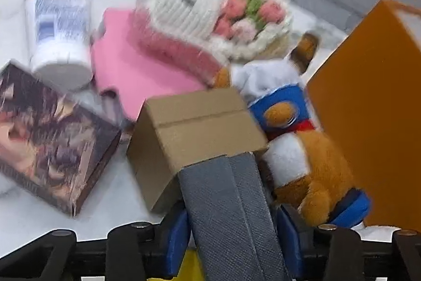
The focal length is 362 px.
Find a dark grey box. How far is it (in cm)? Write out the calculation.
Pixel: (238, 227)
Opposite edges: (197, 249), (276, 229)
Size in the image = sqrt((276 - 197)^2 + (249 - 229)^2) = 81 px
Real size: about 2.7 cm
Distance = focal length * real size / size in the image = 362 * 2.7 / 81 = 12.1 cm
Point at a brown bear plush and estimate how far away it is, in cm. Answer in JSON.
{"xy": [308, 168], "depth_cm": 17.1}
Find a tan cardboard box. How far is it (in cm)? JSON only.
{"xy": [192, 139], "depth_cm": 16.6}
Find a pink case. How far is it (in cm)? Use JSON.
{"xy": [139, 71], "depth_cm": 22.3}
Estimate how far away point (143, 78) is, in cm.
22.1
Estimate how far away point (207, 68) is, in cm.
23.7
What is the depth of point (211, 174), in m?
0.127
